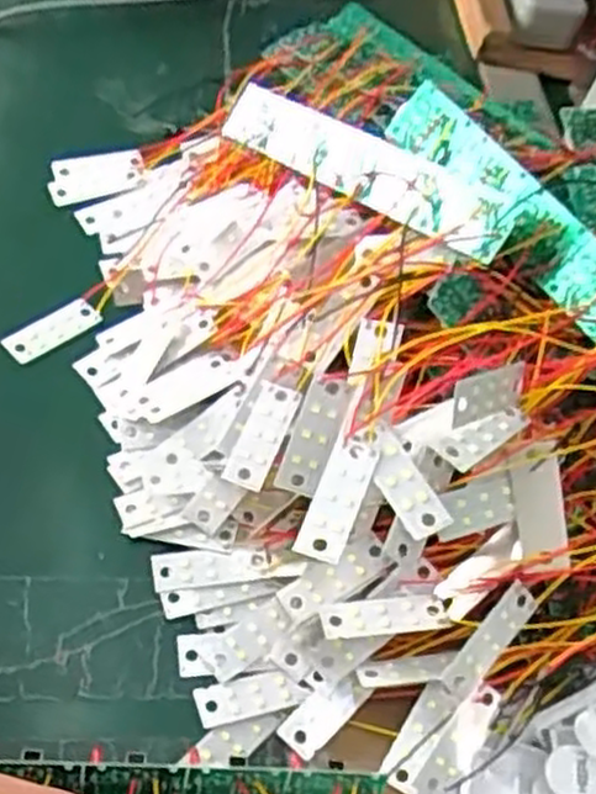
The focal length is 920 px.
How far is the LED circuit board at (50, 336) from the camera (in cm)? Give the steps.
Opposite edges: (9, 355), (95, 308)
Physical span: about 4.5 cm
Span in pixels = sqrt((95 - 9)^2 + (355 - 308)^2) = 98 px
Depth = focal length * physical span / span in pixels = 920 * 4.5 / 98 = 42.2 cm
